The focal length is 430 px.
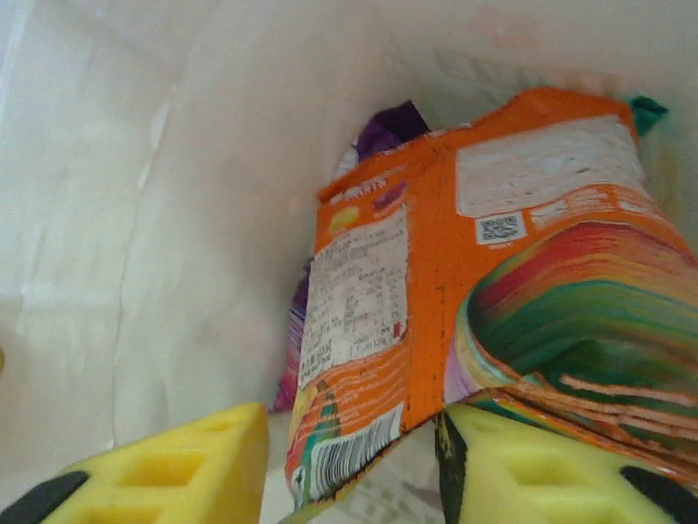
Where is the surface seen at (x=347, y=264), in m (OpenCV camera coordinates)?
(0.001, 0.000, 0.146)

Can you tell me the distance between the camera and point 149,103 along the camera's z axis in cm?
11.9

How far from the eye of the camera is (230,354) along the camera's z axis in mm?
168

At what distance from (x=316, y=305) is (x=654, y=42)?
0.433ft

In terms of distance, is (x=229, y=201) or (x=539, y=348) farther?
(x=229, y=201)

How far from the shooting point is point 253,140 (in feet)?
0.51

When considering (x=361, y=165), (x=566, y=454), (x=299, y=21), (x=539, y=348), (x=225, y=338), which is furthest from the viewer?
(x=361, y=165)

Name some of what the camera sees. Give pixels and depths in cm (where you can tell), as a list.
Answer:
- orange packet (437,284)
- purple packet (382,131): 19.7 cm

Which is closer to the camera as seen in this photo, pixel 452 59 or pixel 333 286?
pixel 333 286

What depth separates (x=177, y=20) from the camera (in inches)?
4.48

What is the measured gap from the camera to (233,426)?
78 millimetres

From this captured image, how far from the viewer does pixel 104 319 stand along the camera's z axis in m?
0.12

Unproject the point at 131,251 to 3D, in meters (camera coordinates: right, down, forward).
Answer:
(-0.063, -0.004, 0.127)

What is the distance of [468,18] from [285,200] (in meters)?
0.10

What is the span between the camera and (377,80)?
0.18m

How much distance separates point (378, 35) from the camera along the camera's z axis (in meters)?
0.17

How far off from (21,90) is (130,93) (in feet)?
0.09
